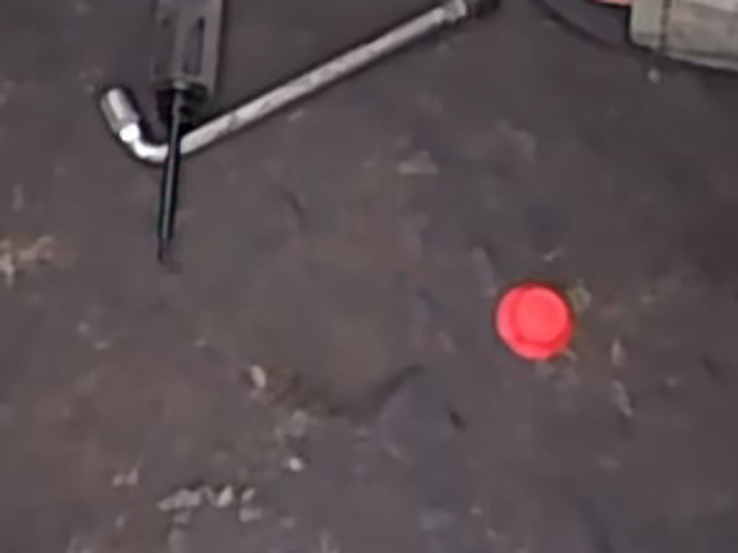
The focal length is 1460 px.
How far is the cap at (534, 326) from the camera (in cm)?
65.3
